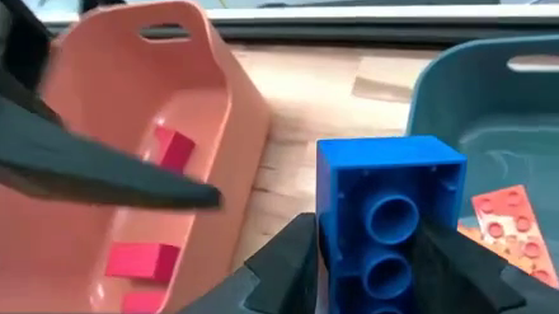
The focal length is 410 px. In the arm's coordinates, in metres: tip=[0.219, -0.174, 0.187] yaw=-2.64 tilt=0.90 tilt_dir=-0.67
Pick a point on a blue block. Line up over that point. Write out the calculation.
Blue block: pixel (389, 178)
Where the gripper would land: (358, 232)
Offset right in the picture ~ 0.014 m
Offset up in the picture ~ 0.007 m
Picture right, in the arm's axes = (cos(yaw), sin(yaw)) = (cos(-2.64), sin(-2.64)) = (-0.877, -0.481)
Picture up, in the arm's axes = (-sin(yaw), cos(yaw)) = (0.481, -0.877)
Move = offset right * picture right + offset up * picture up = 0.014 * (-0.877, -0.481) + 0.007 * (0.481, -0.877) = (-0.009, -0.013) m
Goal = tip + move = (0.219, -0.174) + (-0.009, -0.013) = (0.210, -0.187) m
Distance to move = sqrt((-0.009)**2 + (-0.013)**2) = 0.016 m
Lined up before moving (within 0.02 m)? 0.016 < 0.02, so yes
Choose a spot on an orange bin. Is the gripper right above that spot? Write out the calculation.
Orange bin: pixel (141, 93)
Where the gripper would land: (358, 232)
Offset right in the picture ~ -0.281 m
Offset up in the picture ~ 0.214 m
Picture right, in the arm's axes = (cos(yaw), sin(yaw)) = (cos(-2.64), sin(-2.64)) = (-0.877, -0.481)
Picture up, in the arm's axes = (-sin(yaw), cos(yaw)) = (0.481, -0.877)
Move = offset right * picture right + offset up * picture up = -0.281 * (-0.877, -0.481) + 0.214 * (0.481, -0.877) = (0.349, -0.053) m
Goal = tip + move = (0.219, -0.174) + (0.349, -0.053) = (0.568, -0.227) m
Distance to move = sqrt(0.349**2 + (-0.053)**2) = 0.353 m
Lined up (within 0.02 m)? 0.353 >= 0.02, so no
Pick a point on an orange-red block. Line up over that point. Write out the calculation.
Orange-red block: pixel (144, 261)
Where the gripper would land: (358, 232)
Offset right in the picture ~ -0.249 m
Offset up in the picture ~ 0.043 m, ignoring height (the point only appears below the landing spot because of the viewpoint)
Picture right, in the arm's axes = (cos(yaw), sin(yaw)) = (cos(-2.64), sin(-2.64)) = (-0.877, -0.481)
Picture up, in the arm's axes = (-sin(yaw), cos(yaw)) = (0.481, -0.877)
Move = offset right * picture right + offset up * picture up = -0.249 * (-0.877, -0.481) + 0.043 * (0.481, -0.877) = (0.239, 0.082) m
Goal = tip + move = (0.219, -0.174) + (0.239, 0.082) = (0.458, -0.092) m
Distance to move = sqrt(0.239**2 + 0.082**2) = 0.253 m
Lined up before moving (within 0.02 m)? 0.253 >= 0.02, so no
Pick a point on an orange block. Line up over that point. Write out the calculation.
Orange block: pixel (511, 235)
Where the gripper would land: (358, 232)
Offset right in the picture ~ 0.035 m
Offset up in the picture ~ 0.037 m
Picture right, in the arm's axes = (cos(yaw), sin(yaw)) = (cos(-2.64), sin(-2.64)) = (-0.877, -0.481)
Picture up, in the arm's axes = (-sin(yaw), cos(yaw)) = (0.481, -0.877)
Move = offset right * picture right + offset up * picture up = 0.035 * (-0.877, -0.481) + 0.037 * (0.481, -0.877) = (-0.013, -0.049) m
Goal = tip + move = (0.219, -0.174) + (-0.013, -0.049) = (0.206, -0.223) m
Distance to move = sqrt((-0.013)**2 + (-0.049)**2) = 0.051 m
Lined up before moving (within 0.02 m)? 0.051 >= 0.02, so no
